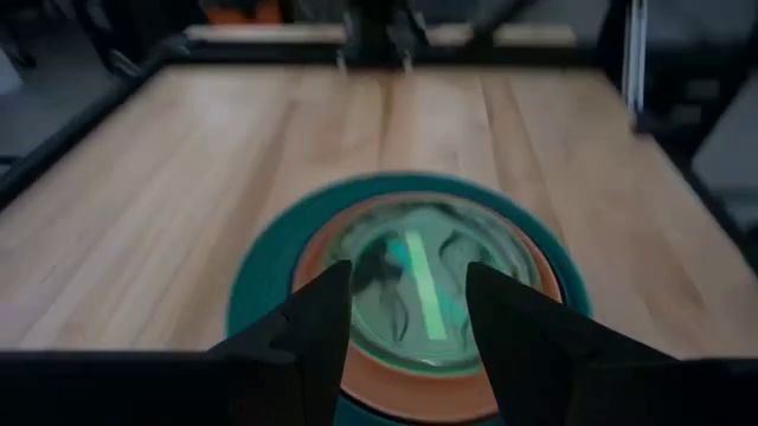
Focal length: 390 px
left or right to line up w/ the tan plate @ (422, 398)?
Right

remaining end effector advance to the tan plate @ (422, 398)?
3.0 in

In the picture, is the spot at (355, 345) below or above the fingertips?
Below

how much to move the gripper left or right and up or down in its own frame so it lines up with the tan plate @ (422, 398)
Right 0.5 in / down 4.7 in

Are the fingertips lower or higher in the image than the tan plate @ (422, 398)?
Higher

